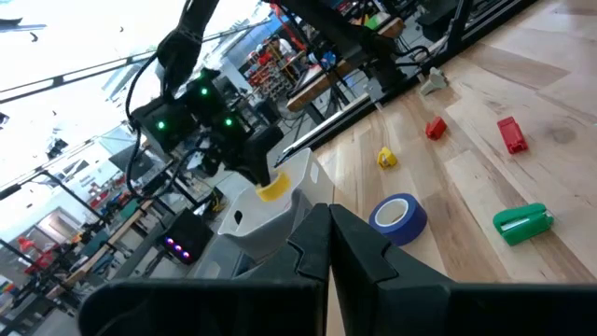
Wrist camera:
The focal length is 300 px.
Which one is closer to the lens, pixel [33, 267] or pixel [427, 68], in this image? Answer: pixel [427, 68]
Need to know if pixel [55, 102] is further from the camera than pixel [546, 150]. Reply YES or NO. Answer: YES
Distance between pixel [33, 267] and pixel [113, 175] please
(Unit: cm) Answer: about 132 centimeters
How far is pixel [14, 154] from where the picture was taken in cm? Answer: about 352 centimeters
